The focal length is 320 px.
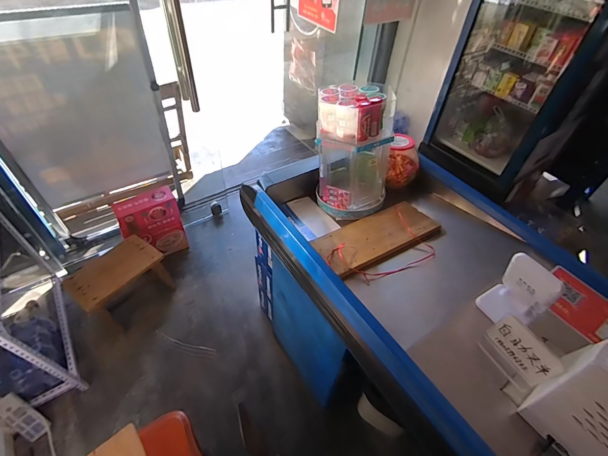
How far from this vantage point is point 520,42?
1.488m

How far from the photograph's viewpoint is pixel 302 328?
44.06 inches

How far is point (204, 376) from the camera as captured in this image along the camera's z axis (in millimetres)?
1384

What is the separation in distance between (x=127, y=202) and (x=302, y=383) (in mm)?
1182

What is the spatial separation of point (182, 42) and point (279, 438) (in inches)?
60.67

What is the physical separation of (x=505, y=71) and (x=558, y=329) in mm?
1378

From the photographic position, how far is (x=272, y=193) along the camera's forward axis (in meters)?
1.013

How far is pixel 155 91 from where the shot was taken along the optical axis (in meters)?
1.460

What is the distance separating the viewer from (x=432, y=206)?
1002mm

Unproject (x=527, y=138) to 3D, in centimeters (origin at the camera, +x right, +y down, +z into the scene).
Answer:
(111.9, -44.5, 162.3)

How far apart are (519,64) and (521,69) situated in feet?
0.078

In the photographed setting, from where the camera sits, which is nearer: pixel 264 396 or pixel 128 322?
pixel 264 396

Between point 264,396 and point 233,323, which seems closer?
point 264,396

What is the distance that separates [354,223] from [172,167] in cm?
126.7

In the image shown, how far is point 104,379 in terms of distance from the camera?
4.459 feet

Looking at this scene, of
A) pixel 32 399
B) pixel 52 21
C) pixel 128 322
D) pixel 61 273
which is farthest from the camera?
pixel 61 273

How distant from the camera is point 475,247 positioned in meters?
0.818

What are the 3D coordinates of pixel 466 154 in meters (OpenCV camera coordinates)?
(0.936, -0.425, 1.870)

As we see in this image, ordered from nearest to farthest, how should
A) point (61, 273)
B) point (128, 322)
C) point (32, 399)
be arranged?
1. point (32, 399)
2. point (128, 322)
3. point (61, 273)

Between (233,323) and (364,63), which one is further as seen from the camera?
(364,63)

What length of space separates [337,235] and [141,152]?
1.252 m

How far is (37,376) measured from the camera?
1244mm

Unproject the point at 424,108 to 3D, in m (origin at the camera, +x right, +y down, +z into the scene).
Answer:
(0.750, -0.747, 2.025)
